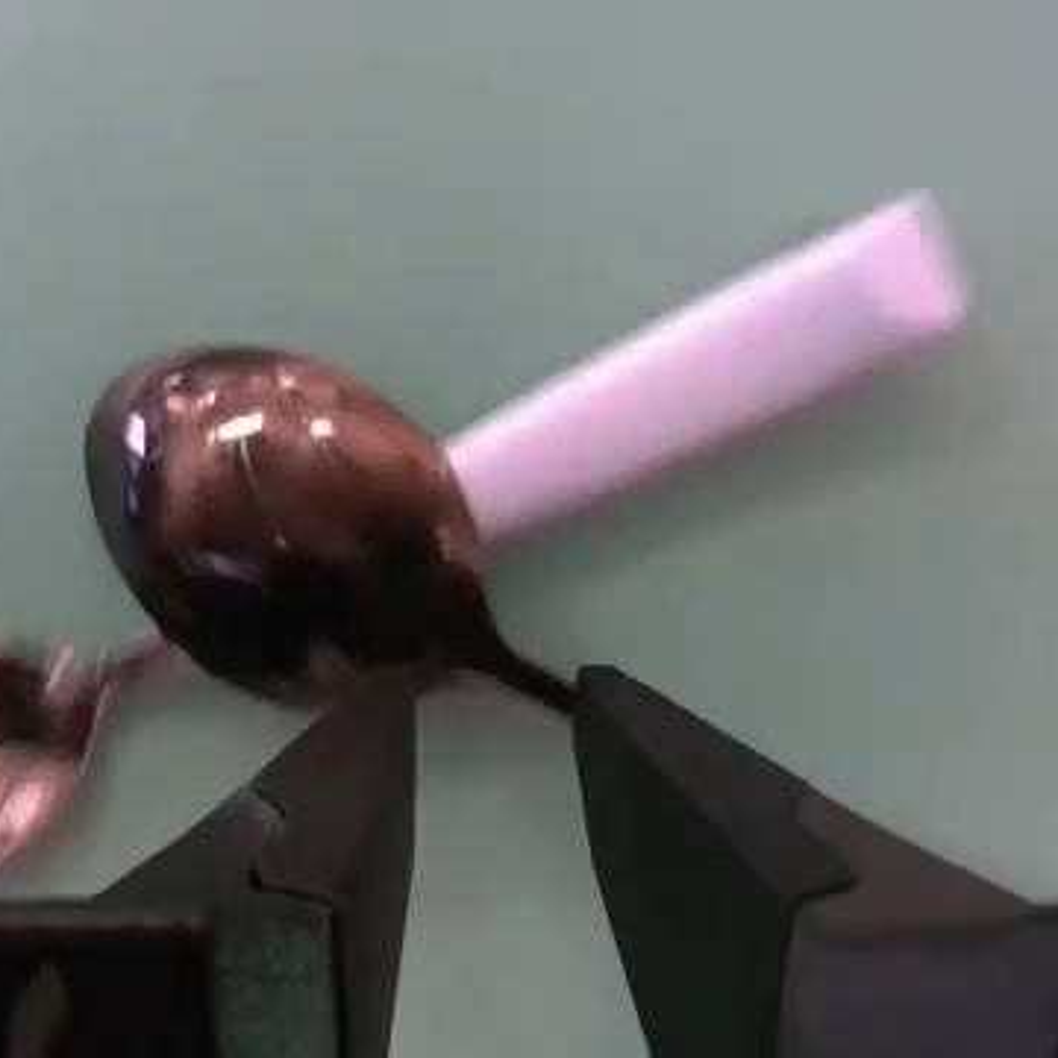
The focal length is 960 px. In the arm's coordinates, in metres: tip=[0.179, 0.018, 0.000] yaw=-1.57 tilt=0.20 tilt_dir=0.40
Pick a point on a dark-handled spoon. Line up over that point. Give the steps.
Dark-handled spoon: at (286, 559)
Spot straight below the gripper: (498, 681)
Error right in the image ~ -0.024 m
Error up in the image ~ 0.017 m
Image right, in the arm's axes = (cos(yaw), sin(yaw)) = (cos(-1.57), sin(-1.57)) = (0.001, -1.000)
Image up, in the arm's axes = (-sin(yaw), cos(yaw)) = (1.000, 0.001)
Move = error right * image right + error up * image up = -0.024 * (0.001, -1.000) + 0.017 * (1.000, 0.001) = (0.017, 0.024) m
Goal = tip + move = (0.179, 0.018) + (0.017, 0.024) = (0.196, 0.042) m
Length of the move = sqrt(0.017**2 + 0.024**2) = 0.029 m
Lined up before the move (within 0.02 m)? 0.029 >= 0.02, so no
